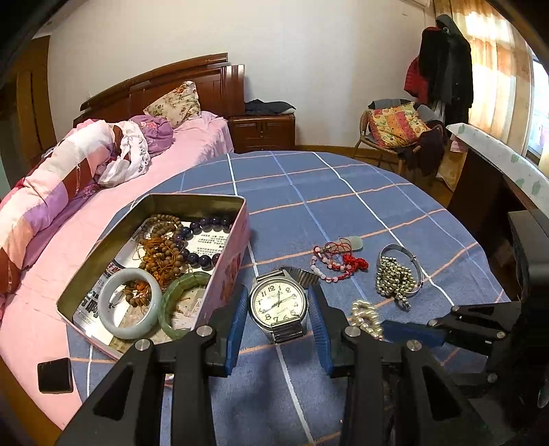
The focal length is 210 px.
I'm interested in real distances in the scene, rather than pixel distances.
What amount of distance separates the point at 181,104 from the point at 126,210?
1471mm

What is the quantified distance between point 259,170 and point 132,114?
1920mm

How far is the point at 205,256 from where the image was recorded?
20.8cm

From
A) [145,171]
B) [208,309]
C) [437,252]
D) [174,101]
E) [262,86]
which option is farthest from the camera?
[262,86]

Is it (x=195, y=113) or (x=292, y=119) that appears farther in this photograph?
(x=292, y=119)

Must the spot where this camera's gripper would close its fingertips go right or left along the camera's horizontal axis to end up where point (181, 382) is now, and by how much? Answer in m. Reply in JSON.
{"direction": "left", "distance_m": 0.029}

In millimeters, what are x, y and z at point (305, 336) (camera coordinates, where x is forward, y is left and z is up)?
(160, -24, -82)

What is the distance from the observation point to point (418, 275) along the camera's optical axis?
0.198m

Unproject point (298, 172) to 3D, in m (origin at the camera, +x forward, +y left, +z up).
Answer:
(0.366, -0.039, 0.115)

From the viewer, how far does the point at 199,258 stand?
20.8 centimetres

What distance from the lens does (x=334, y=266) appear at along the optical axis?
21.1 cm

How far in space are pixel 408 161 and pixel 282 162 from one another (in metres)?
1.053

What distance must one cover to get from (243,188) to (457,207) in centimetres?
129.5

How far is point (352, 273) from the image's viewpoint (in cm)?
20.8

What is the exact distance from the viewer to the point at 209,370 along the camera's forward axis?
0.207 ft

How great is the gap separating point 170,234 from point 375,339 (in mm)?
253

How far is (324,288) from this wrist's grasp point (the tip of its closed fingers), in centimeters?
8.2

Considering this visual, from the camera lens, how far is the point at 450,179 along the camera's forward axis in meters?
1.549

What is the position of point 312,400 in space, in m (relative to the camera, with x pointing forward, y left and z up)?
(0.118, -0.026, -0.117)

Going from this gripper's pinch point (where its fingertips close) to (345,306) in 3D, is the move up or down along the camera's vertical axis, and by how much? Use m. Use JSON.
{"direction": "down", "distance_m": 0.029}

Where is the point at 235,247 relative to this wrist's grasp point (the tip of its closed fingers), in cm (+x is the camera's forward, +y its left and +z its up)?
(6.7, 3.8, 2.5)

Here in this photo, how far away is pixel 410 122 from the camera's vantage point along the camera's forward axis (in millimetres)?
1057

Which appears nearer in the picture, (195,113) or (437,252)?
(437,252)

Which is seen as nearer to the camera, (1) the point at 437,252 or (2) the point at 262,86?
(1) the point at 437,252

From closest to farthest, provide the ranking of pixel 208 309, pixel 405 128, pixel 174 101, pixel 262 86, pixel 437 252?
pixel 208 309, pixel 437 252, pixel 405 128, pixel 174 101, pixel 262 86

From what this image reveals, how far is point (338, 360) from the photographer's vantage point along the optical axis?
0.066 m

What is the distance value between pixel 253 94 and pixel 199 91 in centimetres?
51.9
